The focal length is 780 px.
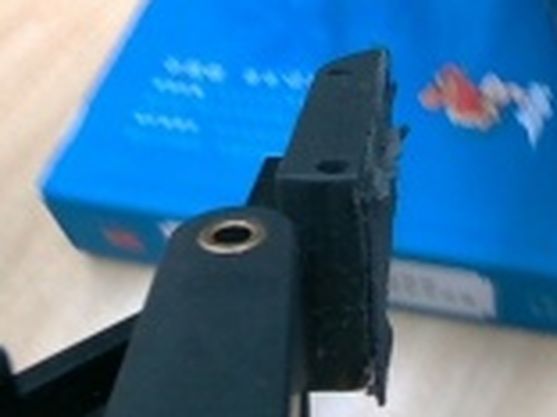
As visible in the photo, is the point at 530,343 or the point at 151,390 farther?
the point at 530,343

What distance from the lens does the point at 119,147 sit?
0.216m

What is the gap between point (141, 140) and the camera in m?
0.216

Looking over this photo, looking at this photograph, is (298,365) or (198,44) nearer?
(298,365)

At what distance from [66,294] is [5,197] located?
4.7cm

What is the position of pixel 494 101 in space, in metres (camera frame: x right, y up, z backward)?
(0.055, 0.027, -0.190)

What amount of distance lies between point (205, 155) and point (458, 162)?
0.066 m

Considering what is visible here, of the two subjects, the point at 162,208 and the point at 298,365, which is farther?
the point at 162,208

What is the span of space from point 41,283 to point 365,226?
0.175 metres

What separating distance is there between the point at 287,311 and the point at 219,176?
13.8 cm

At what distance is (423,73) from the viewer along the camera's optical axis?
0.202 meters

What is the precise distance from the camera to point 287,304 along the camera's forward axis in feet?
0.221

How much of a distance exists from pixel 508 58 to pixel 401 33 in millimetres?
32

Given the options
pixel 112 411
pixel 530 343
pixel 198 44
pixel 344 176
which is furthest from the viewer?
pixel 198 44

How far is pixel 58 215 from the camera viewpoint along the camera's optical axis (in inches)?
8.74

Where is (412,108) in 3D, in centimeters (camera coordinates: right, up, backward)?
(3.5, 2.6, -19.7)

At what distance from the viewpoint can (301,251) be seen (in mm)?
77

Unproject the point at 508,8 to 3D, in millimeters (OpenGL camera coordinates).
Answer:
(64, 56, -206)

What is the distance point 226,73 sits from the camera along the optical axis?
0.221 metres

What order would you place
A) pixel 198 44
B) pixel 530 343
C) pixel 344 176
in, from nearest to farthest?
pixel 344 176, pixel 530 343, pixel 198 44

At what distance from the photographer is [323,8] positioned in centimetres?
22.4

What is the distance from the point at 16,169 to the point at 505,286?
0.550 feet

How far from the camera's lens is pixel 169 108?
21.9cm
